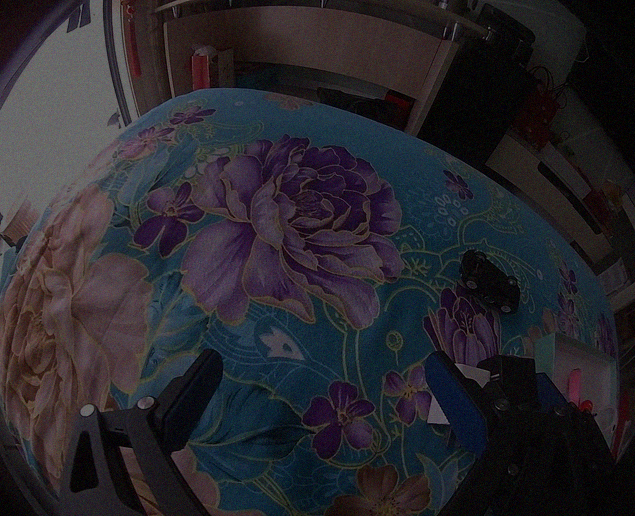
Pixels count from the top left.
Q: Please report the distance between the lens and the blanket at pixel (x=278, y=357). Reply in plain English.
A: Relative to the camera, the blanket at pixel (x=278, y=357) sits at a depth of 141 mm.
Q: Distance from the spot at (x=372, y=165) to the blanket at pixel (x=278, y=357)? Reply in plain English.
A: The distance separating the blanket at pixel (x=278, y=357) and the spot at (x=372, y=165) is roughly 211 mm.
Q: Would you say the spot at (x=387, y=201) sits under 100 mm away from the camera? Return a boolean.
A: false
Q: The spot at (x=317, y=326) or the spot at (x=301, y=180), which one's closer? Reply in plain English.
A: The nearer to the camera, of the spot at (x=301, y=180) and the spot at (x=317, y=326), is the spot at (x=317, y=326).
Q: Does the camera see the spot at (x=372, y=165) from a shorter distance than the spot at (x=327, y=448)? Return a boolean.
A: false
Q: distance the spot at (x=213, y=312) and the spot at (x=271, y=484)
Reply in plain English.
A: Between the spot at (x=213, y=312) and the spot at (x=271, y=484), the distance is 114 mm.
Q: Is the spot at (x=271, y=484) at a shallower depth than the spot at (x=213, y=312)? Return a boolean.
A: true
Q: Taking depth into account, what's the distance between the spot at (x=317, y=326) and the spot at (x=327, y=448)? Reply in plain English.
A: The distance of the spot at (x=317, y=326) from the spot at (x=327, y=448) is about 79 mm.
